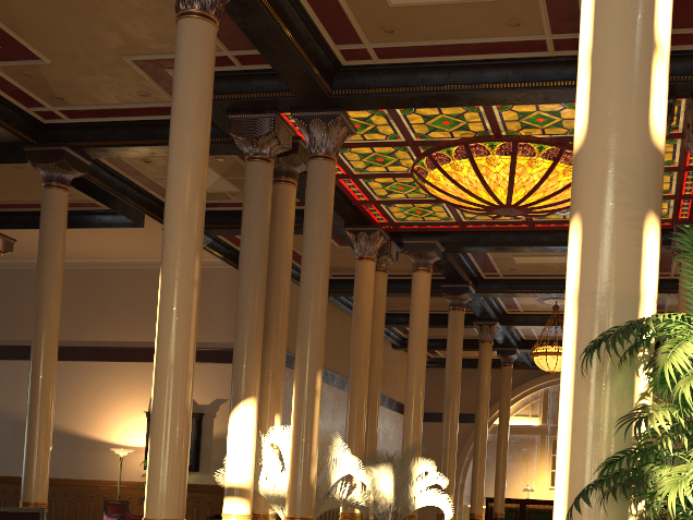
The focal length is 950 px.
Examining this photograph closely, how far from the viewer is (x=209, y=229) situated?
1806 centimetres

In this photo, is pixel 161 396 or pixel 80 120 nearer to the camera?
pixel 161 396

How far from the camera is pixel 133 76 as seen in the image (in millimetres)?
12784

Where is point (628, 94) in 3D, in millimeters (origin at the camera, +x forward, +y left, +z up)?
(3637, -1034, 608)

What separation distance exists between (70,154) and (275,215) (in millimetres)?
3233

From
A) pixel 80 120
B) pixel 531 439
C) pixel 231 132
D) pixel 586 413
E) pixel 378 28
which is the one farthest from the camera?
pixel 531 439

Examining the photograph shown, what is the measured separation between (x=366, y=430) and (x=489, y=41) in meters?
8.24

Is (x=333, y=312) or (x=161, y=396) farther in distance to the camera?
(x=333, y=312)

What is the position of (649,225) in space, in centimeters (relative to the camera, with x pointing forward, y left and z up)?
(355, -112, 14)

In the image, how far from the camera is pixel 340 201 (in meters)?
16.5

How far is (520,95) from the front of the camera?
11478mm

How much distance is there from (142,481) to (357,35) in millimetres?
13223

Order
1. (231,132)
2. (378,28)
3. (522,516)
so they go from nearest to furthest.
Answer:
(378,28), (231,132), (522,516)

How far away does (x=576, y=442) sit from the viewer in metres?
3.38

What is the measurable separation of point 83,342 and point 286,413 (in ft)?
16.4

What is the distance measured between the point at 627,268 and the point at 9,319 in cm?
2161

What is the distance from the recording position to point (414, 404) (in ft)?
55.7

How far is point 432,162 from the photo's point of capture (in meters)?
14.2

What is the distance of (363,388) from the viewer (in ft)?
54.2

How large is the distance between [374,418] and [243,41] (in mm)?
7787

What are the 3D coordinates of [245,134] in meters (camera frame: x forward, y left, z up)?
(12.62, 1.25, 1.49)

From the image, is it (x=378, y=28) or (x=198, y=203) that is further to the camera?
(x=378, y=28)

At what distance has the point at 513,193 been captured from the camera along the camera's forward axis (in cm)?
1406
